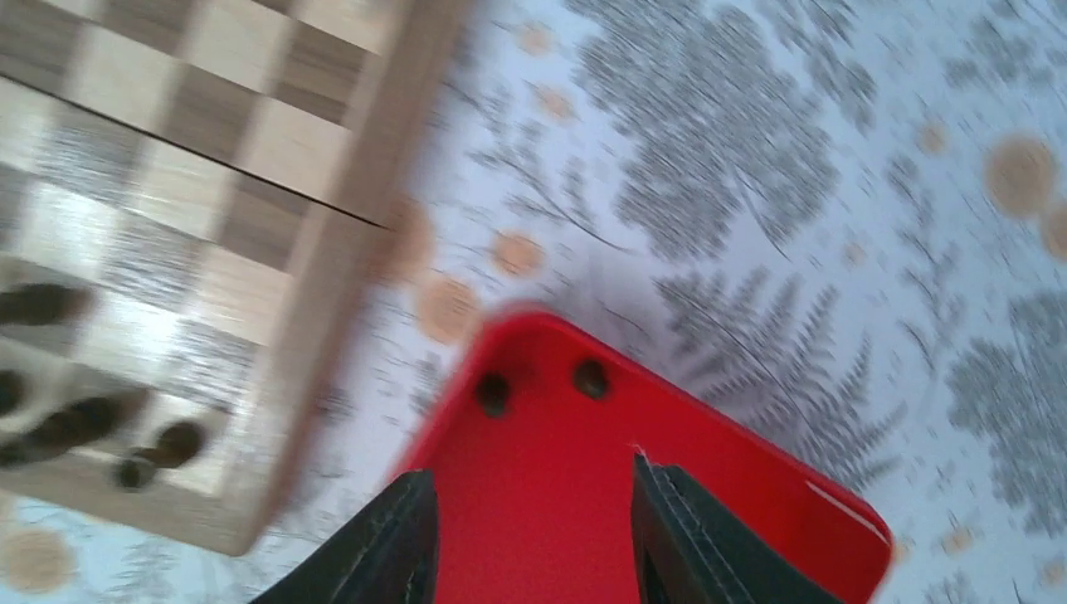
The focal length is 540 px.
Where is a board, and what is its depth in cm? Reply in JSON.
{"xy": [213, 118], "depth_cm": 19.5}
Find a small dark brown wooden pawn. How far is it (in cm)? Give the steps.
Position in the image: (38, 302)
Endpoints: (42, 283), (42, 325)
Size in pixels = 325 - 283 = 42 px
Real size ≈ 1.5 cm
Depth = focal length * real size / size in pixels = 540 * 1.5 / 42 = 19.3 cm
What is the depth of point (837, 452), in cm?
26.6
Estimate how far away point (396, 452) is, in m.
0.240
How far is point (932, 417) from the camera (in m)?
0.270
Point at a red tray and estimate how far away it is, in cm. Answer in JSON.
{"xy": [531, 466], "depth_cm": 24.5}
